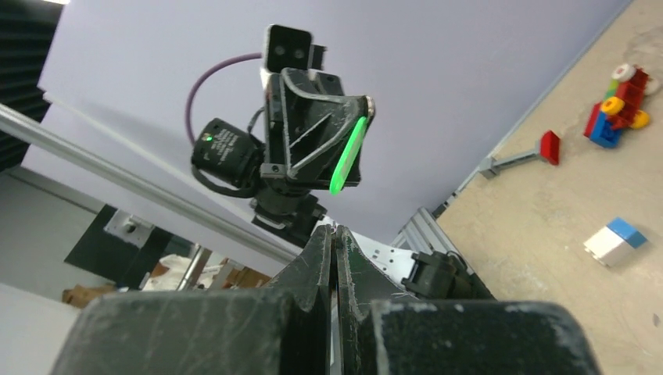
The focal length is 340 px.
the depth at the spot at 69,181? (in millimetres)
878
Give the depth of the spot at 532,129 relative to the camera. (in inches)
29
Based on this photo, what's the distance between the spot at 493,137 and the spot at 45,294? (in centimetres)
351
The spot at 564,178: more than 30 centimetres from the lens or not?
yes
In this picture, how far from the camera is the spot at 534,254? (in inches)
23
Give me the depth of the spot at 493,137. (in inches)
32
